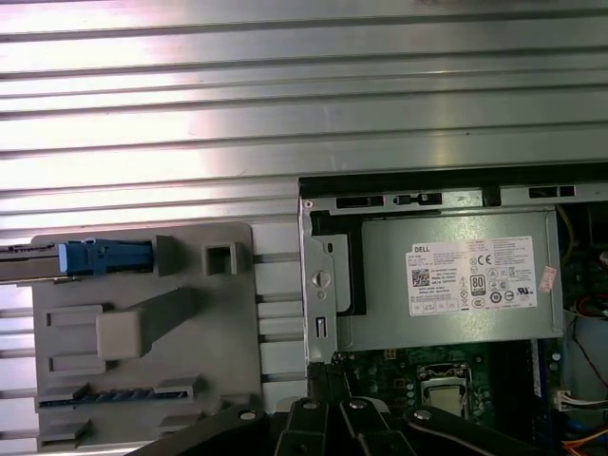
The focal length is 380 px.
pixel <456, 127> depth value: 38 centimetres
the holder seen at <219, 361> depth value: 37 centimetres
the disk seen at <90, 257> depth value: 23 centimetres
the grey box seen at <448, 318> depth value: 22 centimetres
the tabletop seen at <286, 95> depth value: 38 centimetres
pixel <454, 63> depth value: 39 centimetres
